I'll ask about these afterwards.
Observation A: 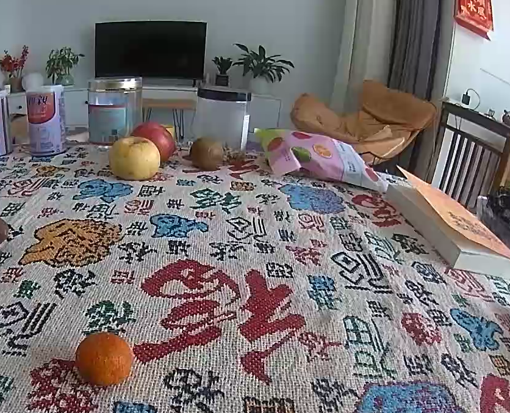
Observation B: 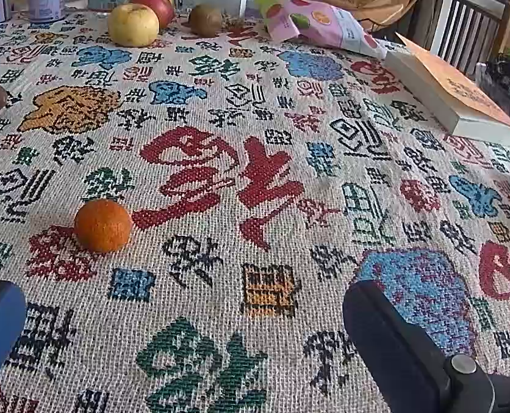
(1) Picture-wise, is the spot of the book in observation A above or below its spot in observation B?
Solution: below
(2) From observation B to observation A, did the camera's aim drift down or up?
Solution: up
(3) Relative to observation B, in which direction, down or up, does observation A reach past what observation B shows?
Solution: up
